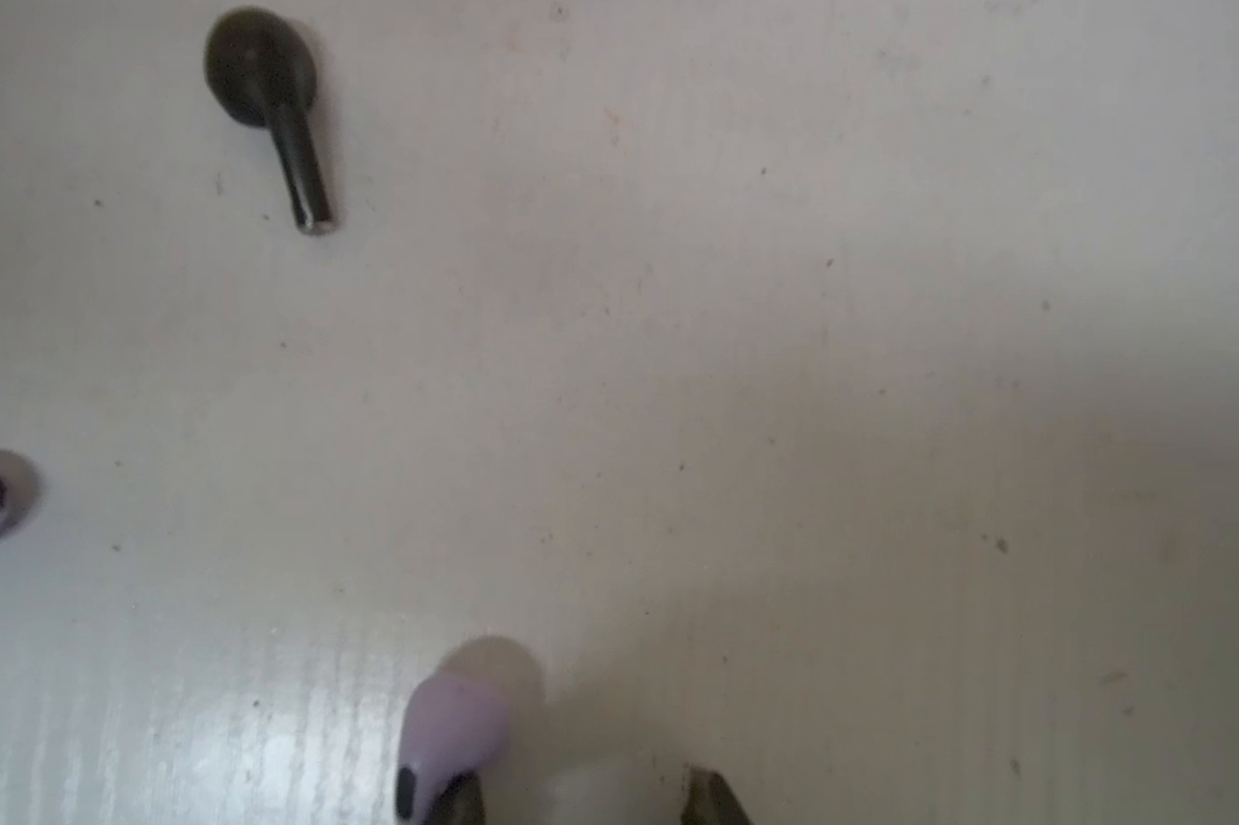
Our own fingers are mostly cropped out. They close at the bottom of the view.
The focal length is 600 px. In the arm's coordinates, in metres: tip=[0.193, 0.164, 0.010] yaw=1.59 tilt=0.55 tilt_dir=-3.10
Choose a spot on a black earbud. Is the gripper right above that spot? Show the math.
Black earbud: pixel (268, 102)
Where the gripper would land: (580, 797)
Error right in the image ≈ -0.048 m
Error up in the image ≈ 0.102 m
Image right, in the arm's axes = (cos(yaw), sin(yaw)) = (cos(1.59), sin(1.59)) = (-0.019, 1.000)
Image up, in the arm's axes = (-sin(yaw), cos(yaw)) = (-1.000, -0.019)
Move = error right × image right + error up × image up = -0.048 × (-0.019, 1.000) + 0.102 × (-1.000, -0.019) = (-0.101, -0.050) m
Target = tip + move = (0.193, 0.164) + (-0.101, -0.050) = (0.092, 0.114) m
Distance to move = √((-0.101)² + (-0.050)²) = 0.113 m
Lined up (within 0.02 m)? 0.113 ≥ 0.02, so no
